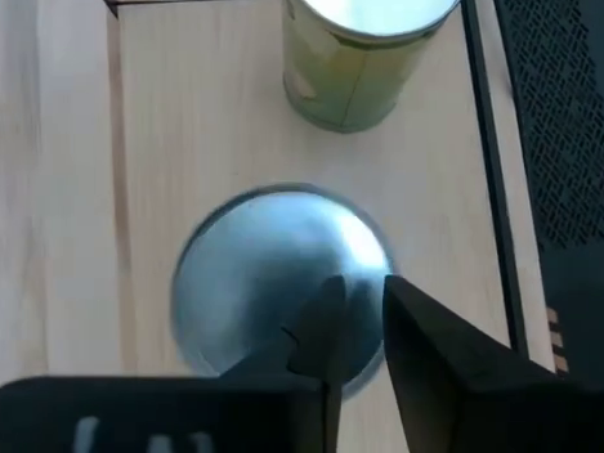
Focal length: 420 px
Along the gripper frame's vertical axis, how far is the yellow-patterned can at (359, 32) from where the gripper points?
Up: 6.7 centimeters
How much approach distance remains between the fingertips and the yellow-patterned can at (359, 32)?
Roughly 5.5 centimeters
